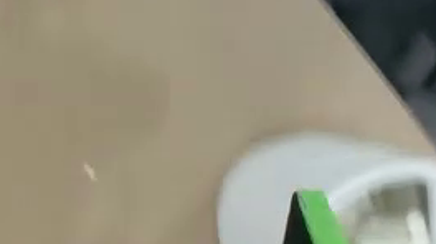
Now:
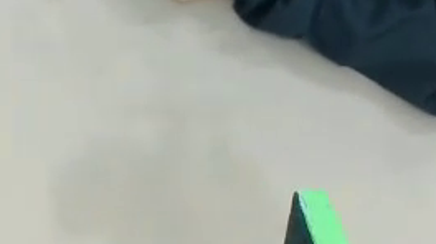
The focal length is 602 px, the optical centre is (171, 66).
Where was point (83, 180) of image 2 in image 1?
out of view
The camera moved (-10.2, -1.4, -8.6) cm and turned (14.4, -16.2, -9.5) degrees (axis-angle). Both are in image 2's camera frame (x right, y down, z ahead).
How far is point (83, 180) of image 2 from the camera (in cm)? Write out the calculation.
Same point in image 1: out of view, so can't triangulate
Depth by eye ≈ 49.1 cm
